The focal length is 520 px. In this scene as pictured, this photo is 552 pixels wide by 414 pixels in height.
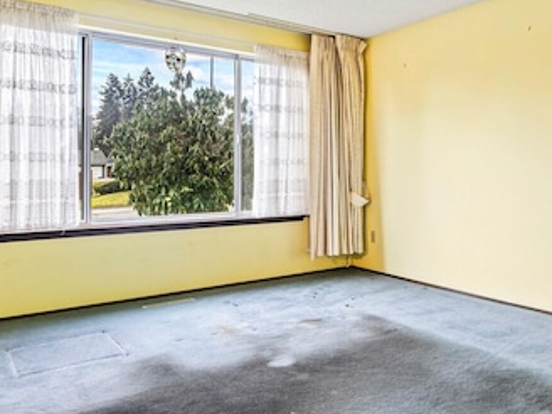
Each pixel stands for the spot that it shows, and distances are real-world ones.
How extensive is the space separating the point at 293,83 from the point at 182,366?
10.2 feet

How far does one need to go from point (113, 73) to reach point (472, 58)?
3029mm

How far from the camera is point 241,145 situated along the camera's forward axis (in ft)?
17.0

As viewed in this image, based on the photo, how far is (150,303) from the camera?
4509mm

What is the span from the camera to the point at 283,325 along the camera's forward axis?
3.78 meters

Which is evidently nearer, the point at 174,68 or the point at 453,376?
the point at 453,376

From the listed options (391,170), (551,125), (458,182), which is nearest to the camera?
(551,125)

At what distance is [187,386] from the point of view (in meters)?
2.83

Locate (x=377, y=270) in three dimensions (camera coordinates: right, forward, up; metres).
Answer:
(1.10, 5.48, -0.67)

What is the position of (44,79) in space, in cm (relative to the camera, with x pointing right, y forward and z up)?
(-165, 414, 93)

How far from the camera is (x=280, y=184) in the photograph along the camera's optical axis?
5.21m

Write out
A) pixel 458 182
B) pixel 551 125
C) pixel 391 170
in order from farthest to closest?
pixel 391 170
pixel 458 182
pixel 551 125

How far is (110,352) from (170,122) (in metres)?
2.23

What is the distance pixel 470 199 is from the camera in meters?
4.35

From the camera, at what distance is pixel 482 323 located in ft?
11.7

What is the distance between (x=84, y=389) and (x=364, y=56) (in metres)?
4.16

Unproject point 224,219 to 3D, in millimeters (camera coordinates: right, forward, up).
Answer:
(-449, 5056, -116)

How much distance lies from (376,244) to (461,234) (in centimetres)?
120

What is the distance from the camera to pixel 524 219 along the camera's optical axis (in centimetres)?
387

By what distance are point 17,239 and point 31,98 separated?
3.38ft

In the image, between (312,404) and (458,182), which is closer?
(312,404)

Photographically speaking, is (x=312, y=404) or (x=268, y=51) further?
(x=268, y=51)

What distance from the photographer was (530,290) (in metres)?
3.84
